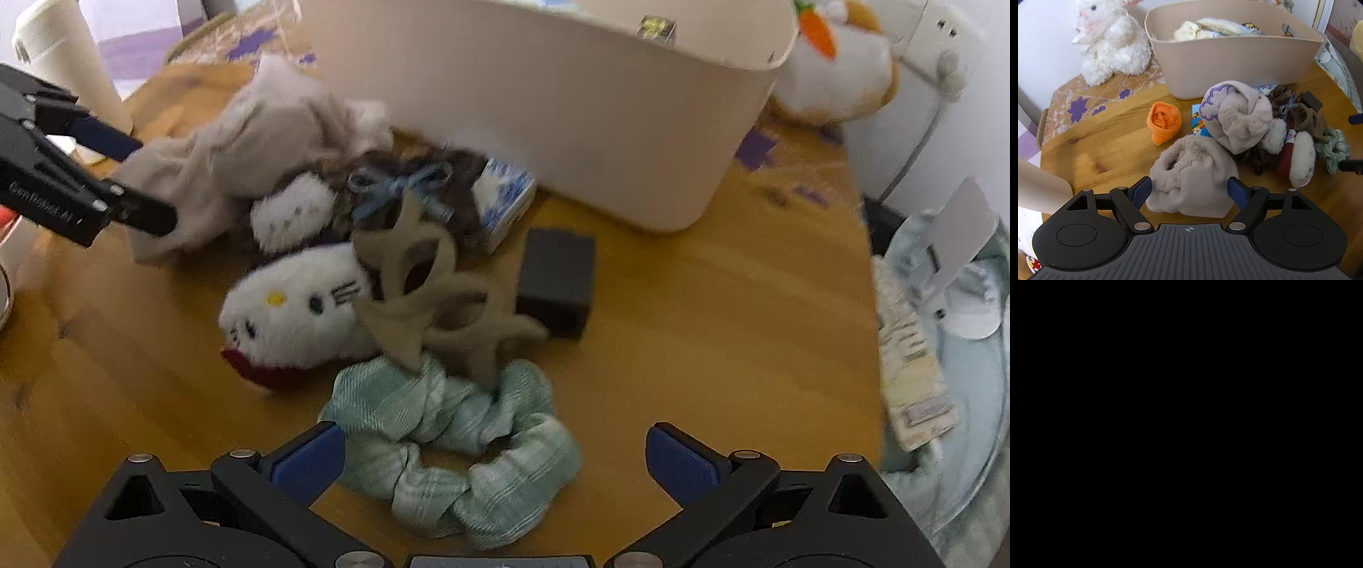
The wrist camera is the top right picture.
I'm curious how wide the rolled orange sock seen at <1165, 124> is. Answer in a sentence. The rolled orange sock seen at <1165, 124> is roughly 1.9 in across.
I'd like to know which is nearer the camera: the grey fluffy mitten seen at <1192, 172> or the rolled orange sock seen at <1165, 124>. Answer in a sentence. Between the grey fluffy mitten seen at <1192, 172> and the rolled orange sock seen at <1165, 124>, the lens is nearest to the grey fluffy mitten.
